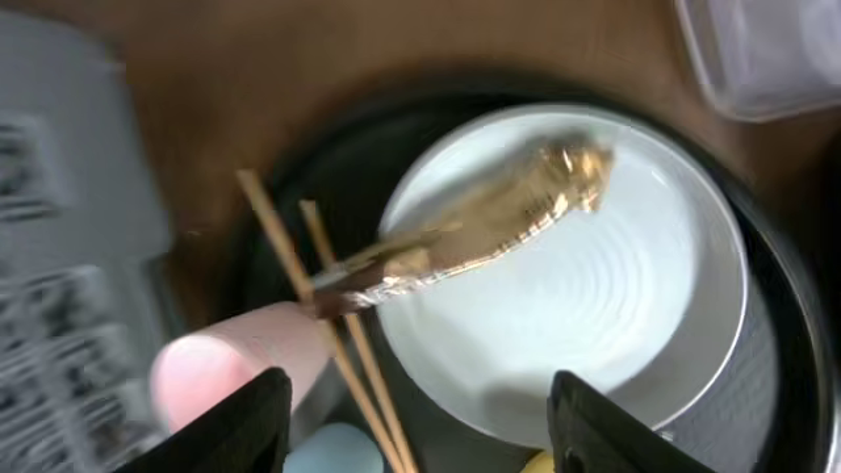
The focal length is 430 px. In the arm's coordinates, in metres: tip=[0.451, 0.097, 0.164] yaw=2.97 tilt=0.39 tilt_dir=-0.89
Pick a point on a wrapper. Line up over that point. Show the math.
Wrapper: at (486, 224)
Going straight down, the gripper lands at: (497, 255)
Error right in the image: about -0.008 m
Error up in the image: about 0.017 m
Image right, in the arm's axes = (cos(yaw), sin(yaw)) = (cos(2.97), sin(2.97)) = (-0.985, 0.171)
Image up, in the arm's axes = (-sin(yaw), cos(yaw)) = (-0.171, -0.985)
Move = error right * image right + error up * image up = -0.008 * (-0.985, 0.171) + 0.017 * (-0.171, -0.985) = (0.005, -0.018) m
New position = tip + move = (0.451, 0.097) + (0.005, -0.018) = (0.456, 0.079) m
Length of the move = sqrt(0.005^2 + (-0.018)^2) = 0.019 m
Lined up to begin with (within 0.02 m)? 0.019 < 0.02, so yes
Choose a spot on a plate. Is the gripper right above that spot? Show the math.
Plate: at (578, 317)
Going straight down, the gripper lands at: (497, 255)
Error right in the image: about 0.046 m
Error up in the image: about -0.038 m
Image right, in the arm's axes = (cos(yaw), sin(yaw)) = (cos(2.97), sin(2.97)) = (-0.985, 0.171)
Image up, in the arm's axes = (-sin(yaw), cos(yaw)) = (-0.171, -0.985)
Move = error right * image right + error up * image up = 0.046 * (-0.985, 0.171) + (-0.038) * (-0.171, -0.985) = (-0.039, 0.045) m
New position = tip + move = (0.451, 0.097) + (-0.039, 0.045) = (0.412, 0.142) m
Length of the move = sqrt((-0.039)^2 + 0.045^2) = 0.060 m
Lined up (within 0.02 m)? 0.060 >= 0.02, so no
